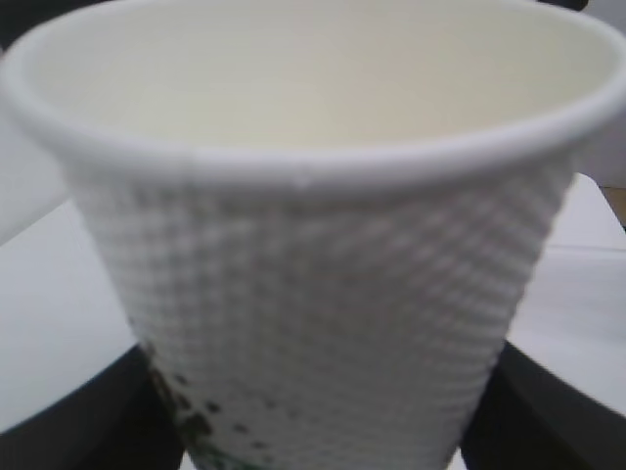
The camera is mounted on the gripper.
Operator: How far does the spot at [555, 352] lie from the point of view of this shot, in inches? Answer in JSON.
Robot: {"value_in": 12.4}
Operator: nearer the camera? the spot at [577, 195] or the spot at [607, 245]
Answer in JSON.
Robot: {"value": "spot at [607, 245]"}
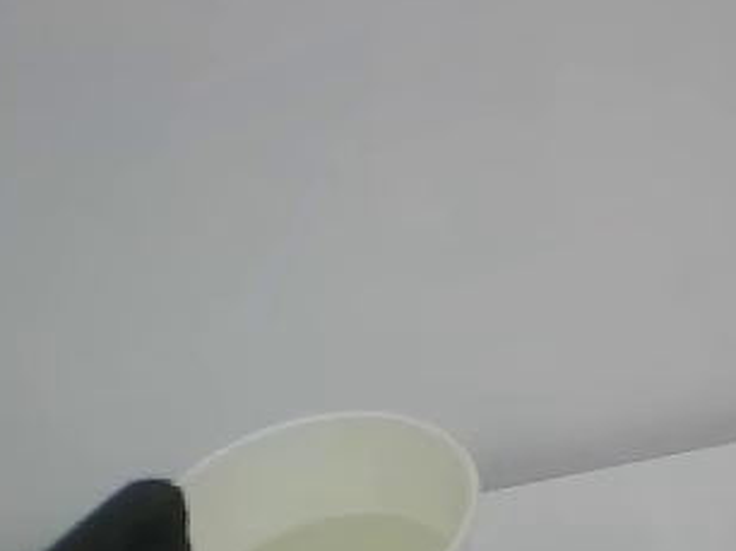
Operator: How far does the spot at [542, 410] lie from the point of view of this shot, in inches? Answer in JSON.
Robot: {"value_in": 19.4}
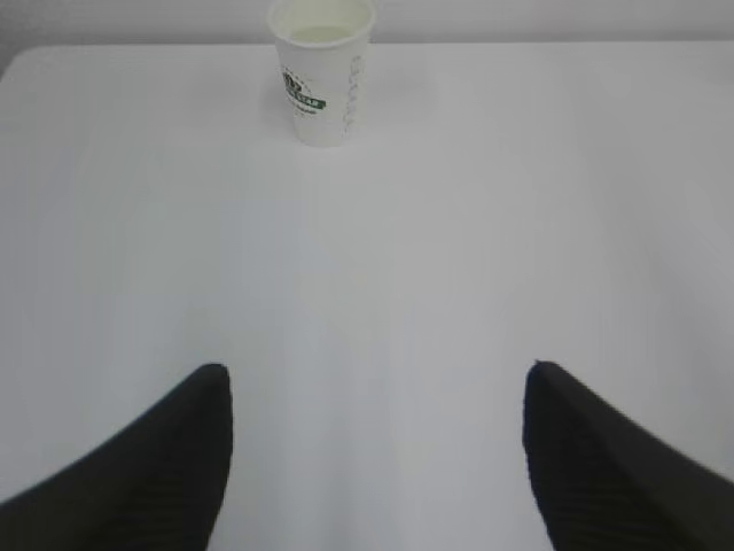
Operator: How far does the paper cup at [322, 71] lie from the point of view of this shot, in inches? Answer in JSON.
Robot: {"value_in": 17.5}
